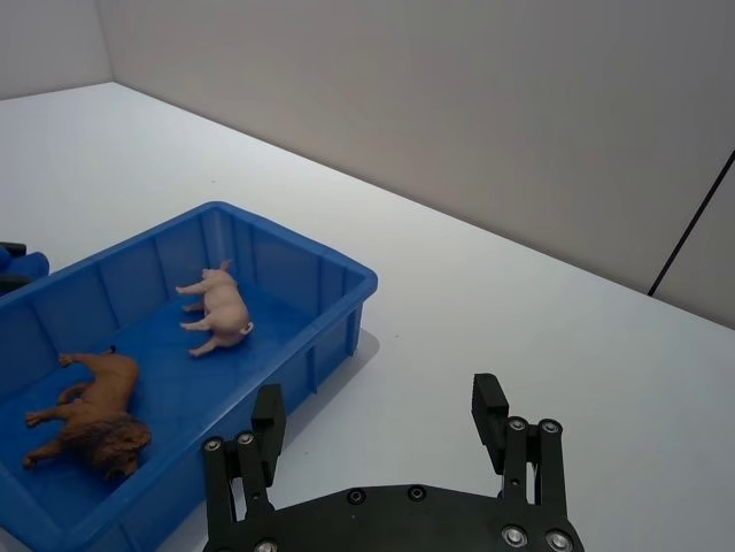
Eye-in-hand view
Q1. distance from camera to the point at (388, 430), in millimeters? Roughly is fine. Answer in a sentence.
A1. The point at (388, 430) lies at roughly 313 mm from the camera.

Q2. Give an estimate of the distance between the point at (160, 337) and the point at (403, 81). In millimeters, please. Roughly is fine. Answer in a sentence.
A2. The 3D distance between the point at (160, 337) and the point at (403, 81) comes to 379 mm.

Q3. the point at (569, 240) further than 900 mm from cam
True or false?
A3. false

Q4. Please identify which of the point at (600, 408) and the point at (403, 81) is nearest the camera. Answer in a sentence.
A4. Of the point at (600, 408) and the point at (403, 81), nearest the camera position is the point at (600, 408).

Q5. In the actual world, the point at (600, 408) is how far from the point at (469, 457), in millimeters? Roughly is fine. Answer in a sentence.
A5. The real-world distance between the point at (600, 408) and the point at (469, 457) is approximately 116 mm.

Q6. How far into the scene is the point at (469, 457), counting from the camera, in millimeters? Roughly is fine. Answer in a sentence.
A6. The point at (469, 457) has a depth from the camera of 300 mm.

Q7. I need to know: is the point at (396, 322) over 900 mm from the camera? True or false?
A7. false

